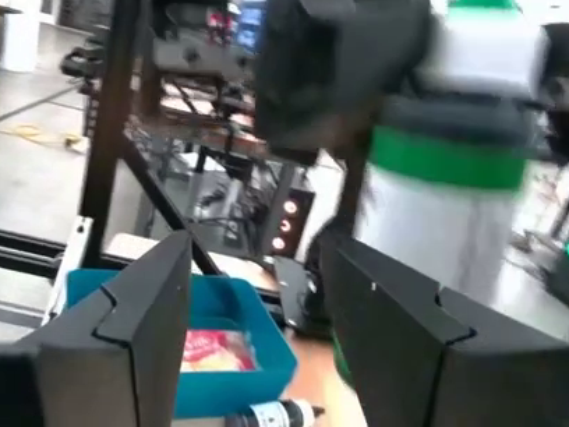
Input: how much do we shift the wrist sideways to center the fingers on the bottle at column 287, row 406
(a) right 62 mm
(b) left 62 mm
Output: (a)
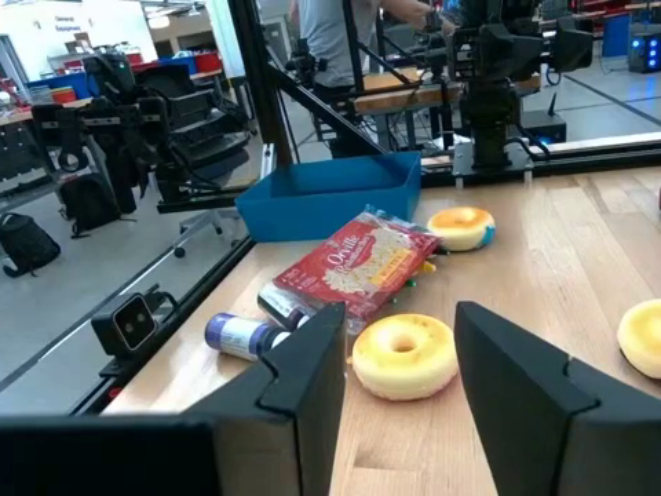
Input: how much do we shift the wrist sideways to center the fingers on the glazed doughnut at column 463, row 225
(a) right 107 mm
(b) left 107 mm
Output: (a)
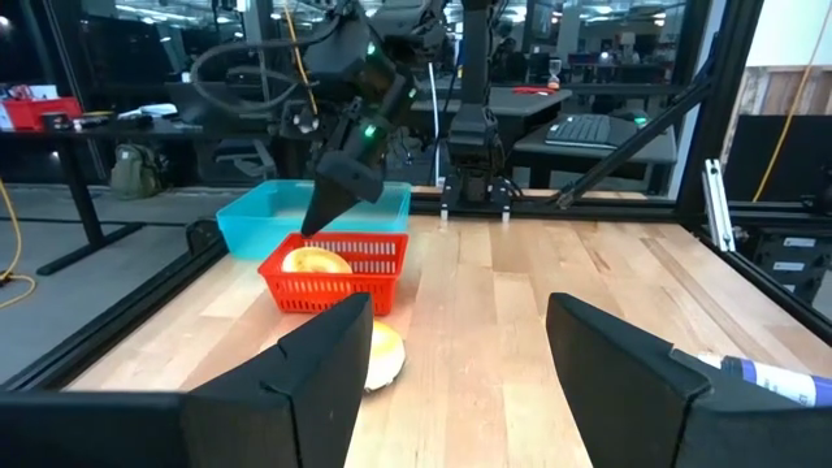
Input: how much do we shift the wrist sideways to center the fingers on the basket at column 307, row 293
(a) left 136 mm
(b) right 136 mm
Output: (a)
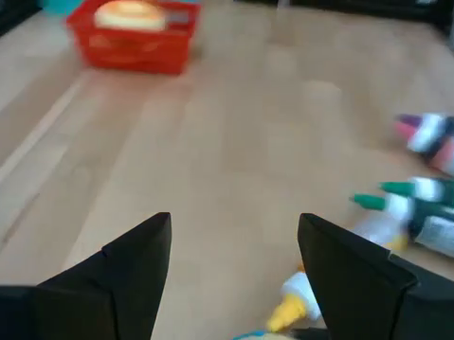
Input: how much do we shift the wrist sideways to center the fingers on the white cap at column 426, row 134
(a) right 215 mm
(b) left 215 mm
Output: (a)
